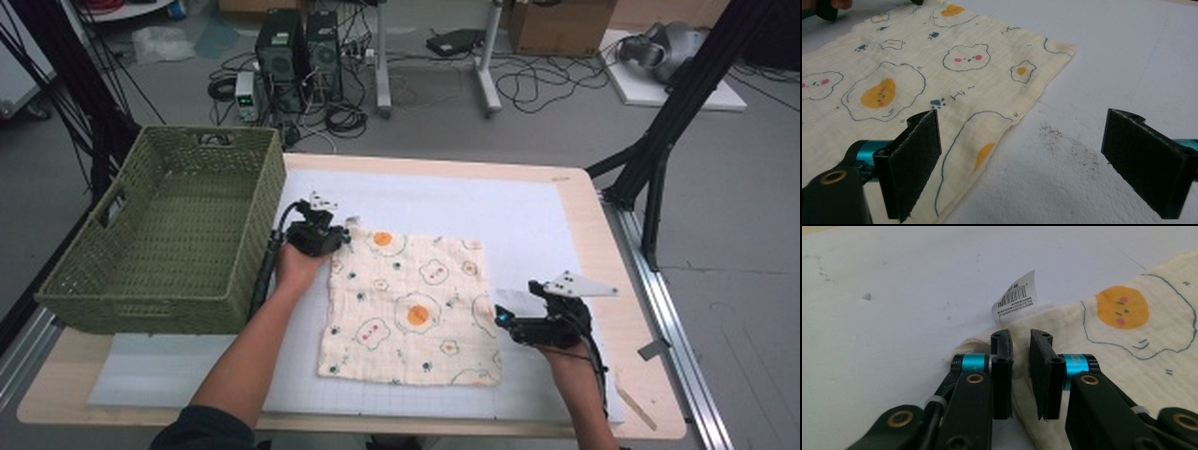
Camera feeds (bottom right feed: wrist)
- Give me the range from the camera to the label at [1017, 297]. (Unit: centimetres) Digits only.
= 11.1
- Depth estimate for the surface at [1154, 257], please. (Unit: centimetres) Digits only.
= 16.6
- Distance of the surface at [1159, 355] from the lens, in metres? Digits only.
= 0.120
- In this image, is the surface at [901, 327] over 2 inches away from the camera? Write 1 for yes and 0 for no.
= 1
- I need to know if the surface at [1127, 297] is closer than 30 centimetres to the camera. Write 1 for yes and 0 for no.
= 1
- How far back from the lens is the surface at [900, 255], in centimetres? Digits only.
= 15.9
